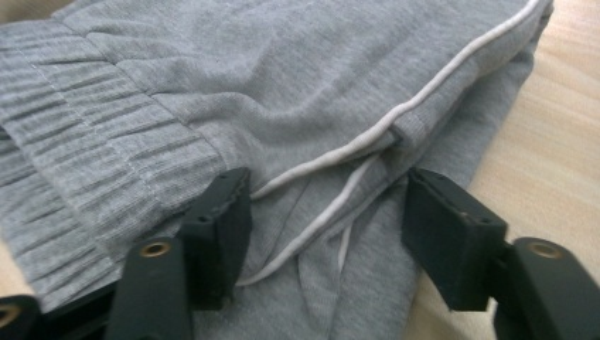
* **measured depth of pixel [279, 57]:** 12.2cm
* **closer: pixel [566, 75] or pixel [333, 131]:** pixel [333, 131]
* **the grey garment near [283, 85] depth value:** 11.8cm
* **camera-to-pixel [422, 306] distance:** 9.2cm
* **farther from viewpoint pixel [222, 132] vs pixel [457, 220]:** pixel [222, 132]
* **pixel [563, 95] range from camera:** 13.1cm
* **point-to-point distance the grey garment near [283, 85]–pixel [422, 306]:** 8.9cm
